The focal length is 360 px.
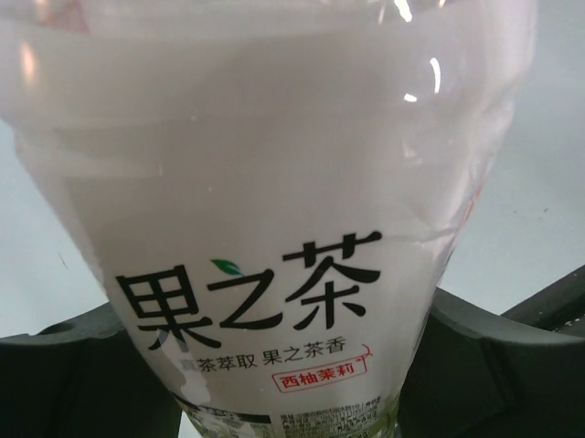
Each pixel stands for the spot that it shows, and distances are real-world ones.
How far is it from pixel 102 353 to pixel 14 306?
527 millimetres

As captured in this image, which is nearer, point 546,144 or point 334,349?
point 334,349

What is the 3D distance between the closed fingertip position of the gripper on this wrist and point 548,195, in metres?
0.285

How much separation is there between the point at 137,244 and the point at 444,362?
0.064 m

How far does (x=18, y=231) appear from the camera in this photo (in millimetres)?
467

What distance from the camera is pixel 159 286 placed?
0.160 ft

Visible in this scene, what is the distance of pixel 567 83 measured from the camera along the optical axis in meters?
0.317

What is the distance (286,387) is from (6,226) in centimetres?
56.9

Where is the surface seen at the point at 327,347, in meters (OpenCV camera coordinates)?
(0.005, 0.019, 0.053)

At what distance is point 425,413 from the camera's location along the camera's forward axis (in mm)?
86

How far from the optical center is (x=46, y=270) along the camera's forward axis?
0.452 m

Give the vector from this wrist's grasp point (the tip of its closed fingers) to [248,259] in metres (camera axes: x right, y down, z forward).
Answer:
(-0.004, -0.013, -0.102)

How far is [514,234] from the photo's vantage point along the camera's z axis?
321mm

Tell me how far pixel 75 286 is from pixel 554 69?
565 millimetres

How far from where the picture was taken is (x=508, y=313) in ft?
1.047

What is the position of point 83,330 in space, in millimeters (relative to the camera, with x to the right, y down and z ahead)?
(-45, 23, 75)

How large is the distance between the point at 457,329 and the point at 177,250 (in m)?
0.058

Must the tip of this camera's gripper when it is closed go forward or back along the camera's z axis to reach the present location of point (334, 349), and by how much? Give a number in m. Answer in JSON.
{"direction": "back", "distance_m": 0.096}

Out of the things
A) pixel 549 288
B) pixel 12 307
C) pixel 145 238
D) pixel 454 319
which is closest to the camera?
pixel 145 238

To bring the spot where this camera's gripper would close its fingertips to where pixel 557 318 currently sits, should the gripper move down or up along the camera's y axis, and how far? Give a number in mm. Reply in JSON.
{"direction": "down", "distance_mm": 66}

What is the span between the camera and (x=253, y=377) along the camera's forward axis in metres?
0.053

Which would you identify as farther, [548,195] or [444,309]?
[548,195]

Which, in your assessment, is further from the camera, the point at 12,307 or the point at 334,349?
the point at 12,307

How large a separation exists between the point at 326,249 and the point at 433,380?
52 mm

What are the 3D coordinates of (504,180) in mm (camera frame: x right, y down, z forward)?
(192, -38, 326)

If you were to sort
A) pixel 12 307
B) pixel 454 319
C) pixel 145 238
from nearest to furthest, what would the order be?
pixel 145 238
pixel 454 319
pixel 12 307

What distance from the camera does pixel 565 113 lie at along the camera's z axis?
12.45 inches
